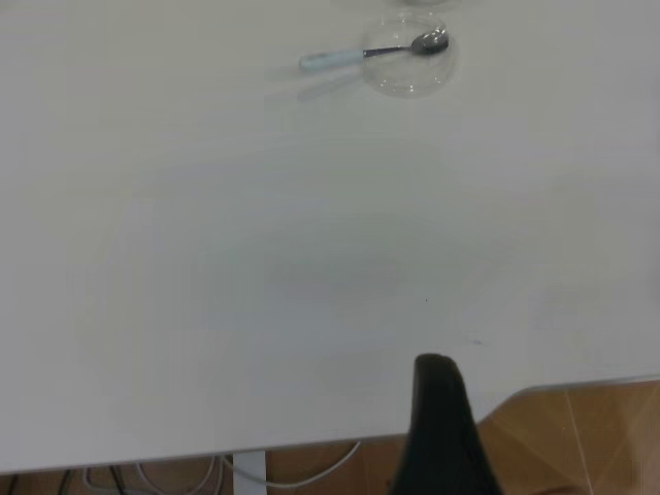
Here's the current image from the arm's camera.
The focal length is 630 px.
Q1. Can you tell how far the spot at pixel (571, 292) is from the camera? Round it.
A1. 19 inches

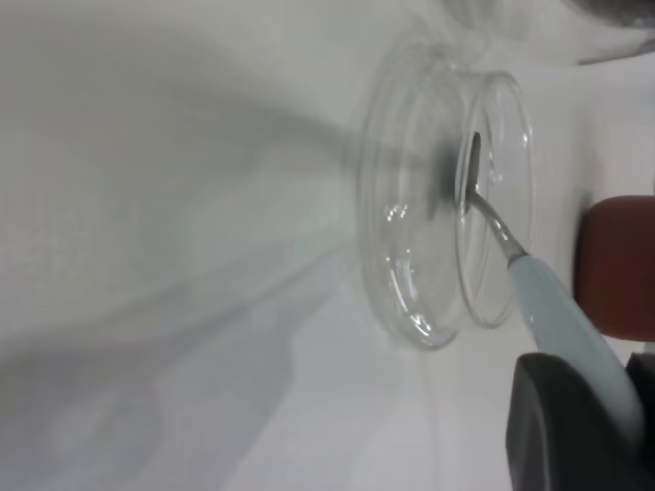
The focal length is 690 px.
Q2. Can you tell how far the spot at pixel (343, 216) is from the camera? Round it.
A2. 7 inches

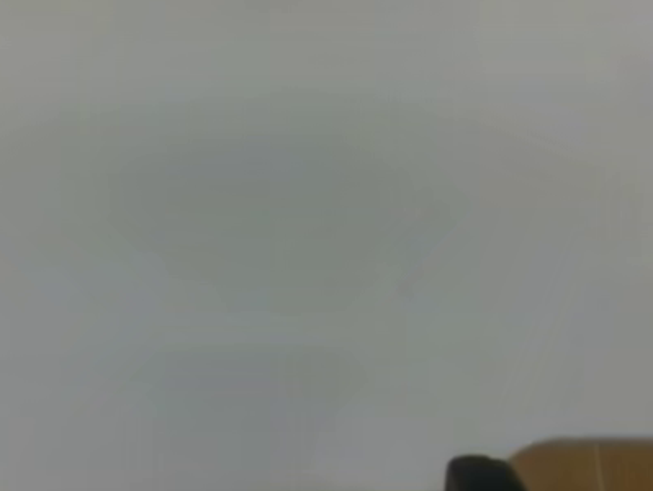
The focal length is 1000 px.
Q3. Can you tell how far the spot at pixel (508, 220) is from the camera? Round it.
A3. 19 inches

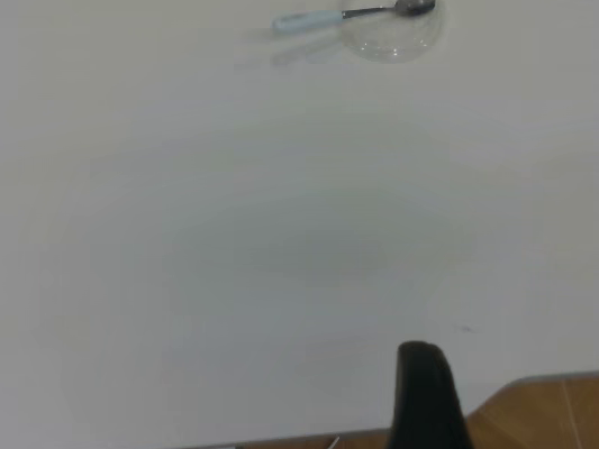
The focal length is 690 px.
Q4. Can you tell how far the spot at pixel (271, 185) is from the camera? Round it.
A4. 20 inches

